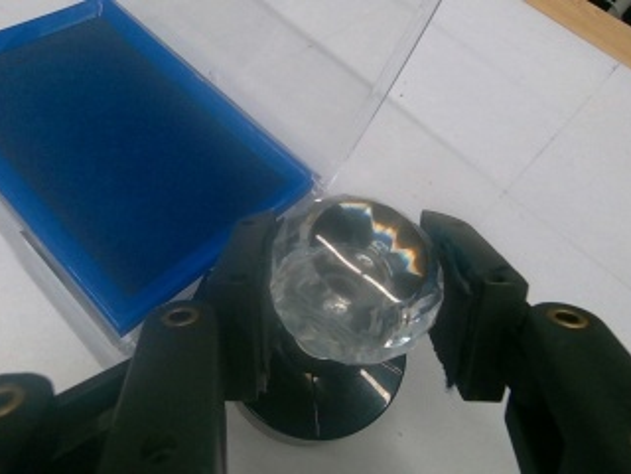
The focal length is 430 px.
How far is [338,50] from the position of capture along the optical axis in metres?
0.221

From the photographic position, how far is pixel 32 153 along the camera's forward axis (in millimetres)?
143

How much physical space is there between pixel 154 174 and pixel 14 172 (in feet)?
0.144

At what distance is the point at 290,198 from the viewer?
0.151 meters

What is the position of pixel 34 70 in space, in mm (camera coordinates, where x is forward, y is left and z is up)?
(161, 107, 64)

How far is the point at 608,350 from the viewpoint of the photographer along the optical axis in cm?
6.3

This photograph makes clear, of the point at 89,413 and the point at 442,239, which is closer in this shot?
the point at 89,413

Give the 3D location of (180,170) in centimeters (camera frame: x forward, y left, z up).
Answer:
(15.0, 4.7, 2.3)

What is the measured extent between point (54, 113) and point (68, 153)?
2.0 cm

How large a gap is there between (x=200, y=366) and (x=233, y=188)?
97 millimetres

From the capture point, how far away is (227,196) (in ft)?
0.484

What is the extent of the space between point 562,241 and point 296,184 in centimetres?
11.8

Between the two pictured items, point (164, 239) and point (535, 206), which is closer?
point (164, 239)

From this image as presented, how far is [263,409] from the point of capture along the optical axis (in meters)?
0.105

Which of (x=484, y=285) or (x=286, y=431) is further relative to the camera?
(x=286, y=431)

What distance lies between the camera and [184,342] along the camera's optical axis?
65 millimetres

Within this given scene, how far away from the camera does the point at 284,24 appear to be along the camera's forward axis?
224mm

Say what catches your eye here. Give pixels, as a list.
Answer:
- stamp (355, 279)
